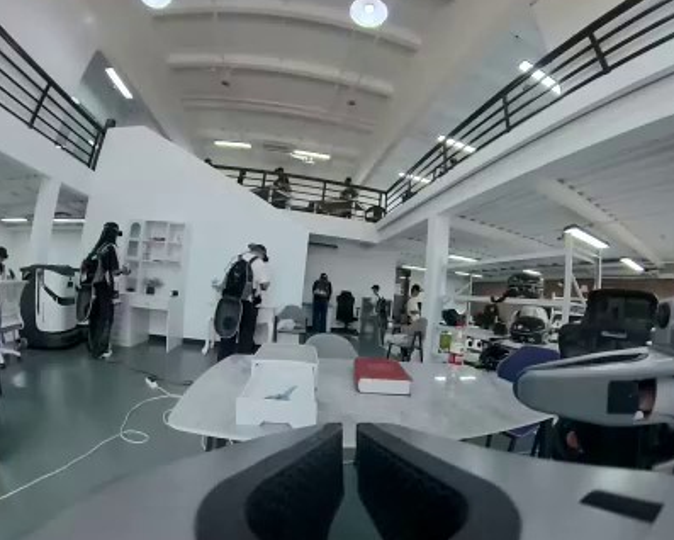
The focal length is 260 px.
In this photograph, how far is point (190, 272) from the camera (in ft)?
11.775

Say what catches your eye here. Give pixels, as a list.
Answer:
- box [275,396]

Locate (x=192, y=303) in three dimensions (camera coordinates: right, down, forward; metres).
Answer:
(-2.179, 0.459, 3.590)

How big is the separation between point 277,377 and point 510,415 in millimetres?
672

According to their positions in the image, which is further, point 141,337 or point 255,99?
point 255,99

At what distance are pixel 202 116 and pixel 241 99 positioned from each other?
3.890ft

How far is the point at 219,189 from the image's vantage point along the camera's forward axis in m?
3.750

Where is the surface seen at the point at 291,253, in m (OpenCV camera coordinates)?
(-0.726, -0.262, 4.070)

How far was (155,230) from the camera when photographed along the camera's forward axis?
342.6 cm

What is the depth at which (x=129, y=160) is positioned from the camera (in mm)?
3340

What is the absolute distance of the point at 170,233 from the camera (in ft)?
11.442

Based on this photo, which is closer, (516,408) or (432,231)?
(516,408)

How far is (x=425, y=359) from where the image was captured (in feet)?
10.538

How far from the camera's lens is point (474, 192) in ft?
9.365

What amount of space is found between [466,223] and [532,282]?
2.277 m

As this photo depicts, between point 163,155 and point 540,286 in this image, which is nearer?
point 540,286

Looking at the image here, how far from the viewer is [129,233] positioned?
3.304 metres

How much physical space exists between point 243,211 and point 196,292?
1.429m
